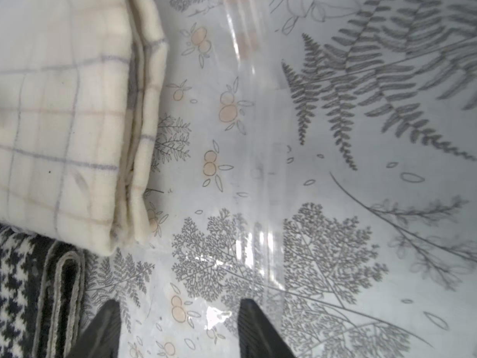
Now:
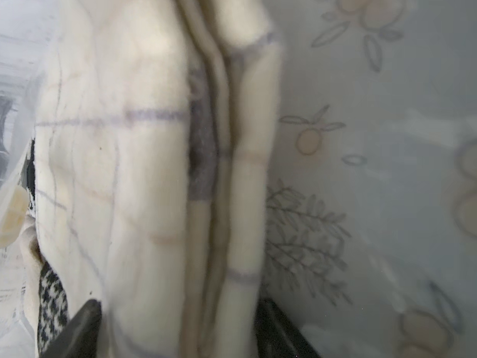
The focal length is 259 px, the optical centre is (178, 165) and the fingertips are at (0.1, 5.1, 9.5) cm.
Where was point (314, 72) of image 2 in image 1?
[182, 65]
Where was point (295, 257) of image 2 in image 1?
[170, 146]
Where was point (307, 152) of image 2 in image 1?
[177, 99]
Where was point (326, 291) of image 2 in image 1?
[182, 156]
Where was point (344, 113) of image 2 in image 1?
[191, 83]
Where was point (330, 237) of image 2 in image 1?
[184, 133]
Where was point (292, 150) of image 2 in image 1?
[171, 99]
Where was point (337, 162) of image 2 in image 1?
[188, 102]
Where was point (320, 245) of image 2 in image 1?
[180, 138]
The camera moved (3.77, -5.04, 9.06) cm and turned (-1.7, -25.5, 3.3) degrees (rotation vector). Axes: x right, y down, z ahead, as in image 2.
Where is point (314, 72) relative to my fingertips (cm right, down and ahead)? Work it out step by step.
Match in image 1: (182, 65)
Lens distortion: small, but non-square pixels can throw off triangulation
Depth by eye ≈ 8.3 cm
Right of the camera ≈ 4.4 cm
Down from the camera ≈ -2.8 cm
Offset = (right, down, depth) - fingertips = (4.4, -2.8, 8.3) - (0.1, 5.1, 9.5) = (4.3, -7.9, -1.2) cm
Is that point where the fingertips would close? no
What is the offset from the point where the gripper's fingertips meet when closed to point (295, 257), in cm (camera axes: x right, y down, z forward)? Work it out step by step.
Match in image 1: (170, 146)
Lens distortion: small
Corrected for the turn = (170, 146) rotated by (1.7, 25.5, -3.3) degrees = (290, 133)
Disparity in y = 133 - 257 = -124 px
Pixels from centre = 133 - 165 = -32 px
Depth = (focal length × move down - pixels from centre × move ahead) / disparity = (259 × (-5.04) - (-32) × 9.06) / (-124) = (-1305.36 - (-289.92)) / (-124) = -1015.44 / (-124) = 8.2 cm
Right of the camera ≈ 3.7 cm
Down from the camera ≈ 2.7 cm
Offset = (right, down, depth) - fingertips = (3.7, 2.7, 8.2) - (0.1, 5.1, 9.5) = (3.6, -2.4, -1.3) cm
Is that point where the fingertips would close? no
